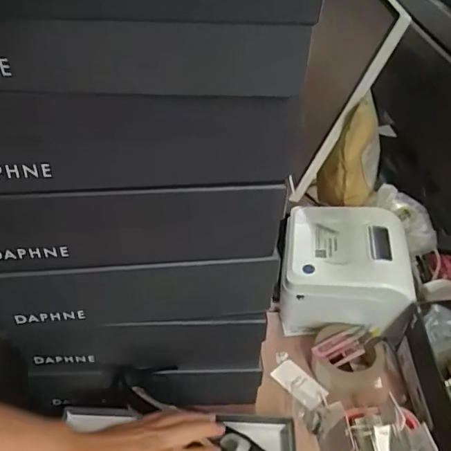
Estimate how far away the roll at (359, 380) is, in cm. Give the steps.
Edge pixels: (347, 324), (347, 408)
Actual size ≈ 12.4 cm
Size in the image = 408 - 324 = 84 px
Focal length ≈ 470 px
Distance = focal length × actual size / size in the image = 470 × 12.4 / 84 = 69.4 cm
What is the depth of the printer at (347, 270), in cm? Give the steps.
Edge pixels: (280, 272), (412, 272)
Actual size ≈ 21.4 cm
Size in the image = 412 - 280 = 132 px
Distance = focal length × actual size / size in the image = 470 × 21.4 / 132 = 76.2 cm
